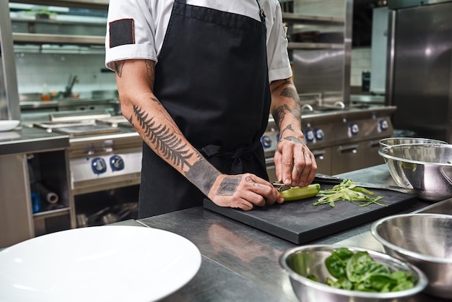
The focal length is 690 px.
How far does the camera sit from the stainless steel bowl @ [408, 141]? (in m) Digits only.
2.37
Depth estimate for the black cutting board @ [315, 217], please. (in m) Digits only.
1.84
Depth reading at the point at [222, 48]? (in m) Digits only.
2.17
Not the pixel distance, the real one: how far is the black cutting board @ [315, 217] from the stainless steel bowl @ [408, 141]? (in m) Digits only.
0.69
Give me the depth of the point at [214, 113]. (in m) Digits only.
2.18
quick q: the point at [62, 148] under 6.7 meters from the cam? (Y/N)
Y.
